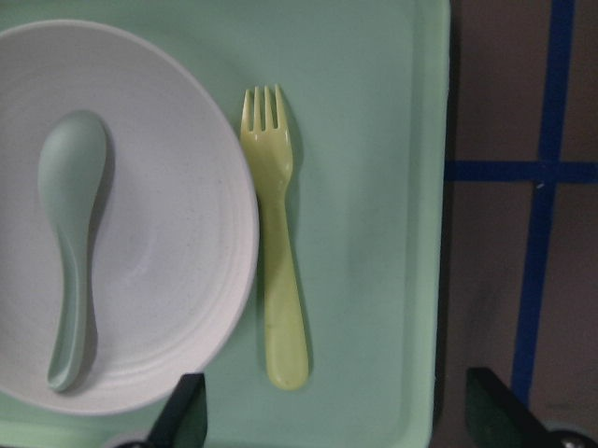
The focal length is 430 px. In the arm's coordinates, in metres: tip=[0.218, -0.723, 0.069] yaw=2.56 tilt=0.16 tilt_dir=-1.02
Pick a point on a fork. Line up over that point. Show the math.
Fork: at (266, 145)
Where the gripper would land: (343, 331)
Error right in the picture ≈ -0.034 m
Error up in the picture ≈ 0.096 m
Picture right, in the arm's axes = (cos(yaw), sin(yaw)) = (cos(2.56), sin(2.56)) = (-0.836, 0.549)
Picture up, in the arm's axes = (-sin(yaw), cos(yaw)) = (-0.549, -0.836)
Move = error right · picture right + error up · picture up = -0.034 · (-0.836, 0.549) + 0.096 · (-0.549, -0.836) = (-0.024, -0.099) m
Goal = tip + move = (0.218, -0.723) + (-0.024, -0.099) = (0.194, -0.822) m
Distance to move = √((-0.024)² + (-0.099)²) = 0.102 m
Lined up to begin with (within 0.02 m)? 0.102 ≥ 0.02, so no
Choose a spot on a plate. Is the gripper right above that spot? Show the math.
Plate: at (175, 218)
Where the gripper would land: (343, 331)
Error right in the picture ≈ -0.084 m
Error up in the picture ≈ 0.061 m
Picture right, in the arm's axes = (cos(yaw), sin(yaw)) = (cos(2.56), sin(2.56)) = (-0.836, 0.549)
Picture up, in the arm's axes = (-sin(yaw), cos(yaw)) = (-0.549, -0.836)
Move = error right · picture right + error up · picture up = -0.084 · (-0.836, 0.549) + 0.061 · (-0.549, -0.836) = (0.037, -0.097) m
Goal = tip + move = (0.218, -0.723) + (0.037, -0.097) = (0.255, -0.820) m
Distance to move = √(0.037² + (-0.097)²) = 0.104 m
Lined up (within 0.02 m)? 0.104 ≥ 0.02, so no
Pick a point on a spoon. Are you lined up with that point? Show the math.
Spoon: at (73, 151)
Where the gripper would land: (343, 331)
Error right in the picture ≈ -0.131 m
Error up in the picture ≈ 0.096 m
Picture right, in the arm's axes = (cos(yaw), sin(yaw)) = (cos(2.56), sin(2.56)) = (-0.836, 0.549)
Picture up, in the arm's axes = (-sin(yaw), cos(yaw)) = (-0.549, -0.836)
Move = error right · picture right + error up · picture up = -0.131 · (-0.836, 0.549) + 0.096 · (-0.549, -0.836) = (0.057, -0.152) m
Goal = tip + move = (0.218, -0.723) + (0.057, -0.152) = (0.275, -0.875) m
Distance to move = √(0.057² + (-0.152)²) = 0.162 m
Lined up (within 0.02 m)? 0.162 ≥ 0.02, so no
